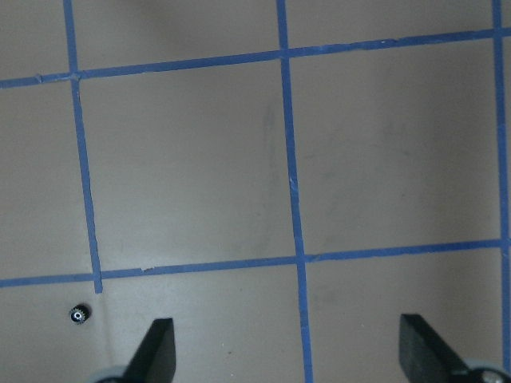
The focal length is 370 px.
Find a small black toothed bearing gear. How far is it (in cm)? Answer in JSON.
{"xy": [81, 313], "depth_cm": 44.6}
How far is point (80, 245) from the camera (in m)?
0.446
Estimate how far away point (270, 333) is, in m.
0.448
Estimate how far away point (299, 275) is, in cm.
44.1
